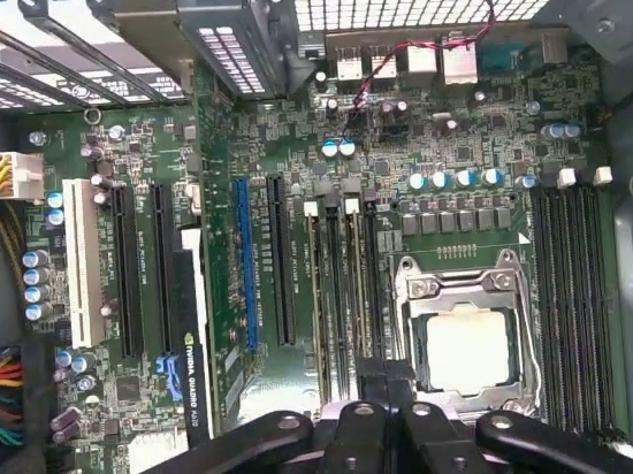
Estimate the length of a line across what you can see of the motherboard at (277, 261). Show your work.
Real span ≈ 31.0 cm
Opposite edges: (36, 282), (610, 233)
Apparent span = √((610 − 36)² + (282 − 233)²) = 576 px
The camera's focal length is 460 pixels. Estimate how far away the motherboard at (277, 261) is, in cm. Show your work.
Depth = focal length × real span / apparent span = 460 × 31.0 / 576 = 24.8 cm
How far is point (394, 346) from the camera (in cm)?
24.6
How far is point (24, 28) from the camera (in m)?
0.15
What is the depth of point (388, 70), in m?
0.24
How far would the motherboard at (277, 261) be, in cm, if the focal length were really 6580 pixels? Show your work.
Depth = focal length × real span / apparent span = 6580 × 31.0 / 576 = 354.1 cm
